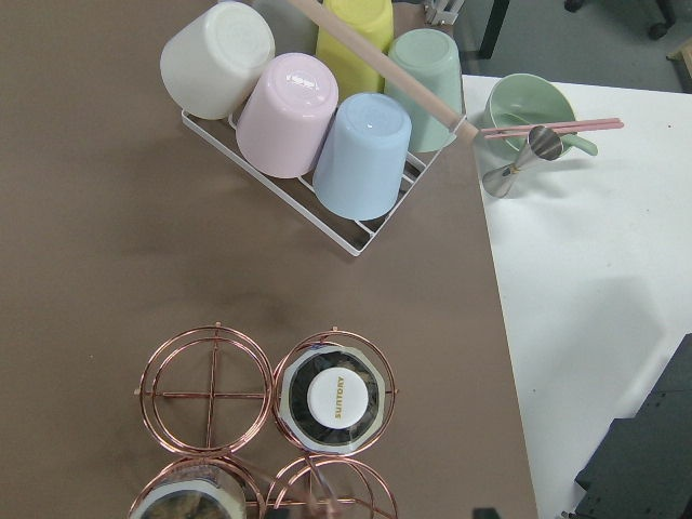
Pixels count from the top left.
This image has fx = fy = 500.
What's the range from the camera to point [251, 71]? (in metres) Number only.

0.371

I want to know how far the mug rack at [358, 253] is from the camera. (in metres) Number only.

0.502

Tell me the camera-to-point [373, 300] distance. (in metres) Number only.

0.500

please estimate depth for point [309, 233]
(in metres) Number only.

0.505

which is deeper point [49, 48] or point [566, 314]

point [566, 314]

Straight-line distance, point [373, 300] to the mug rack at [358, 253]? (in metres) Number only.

0.049

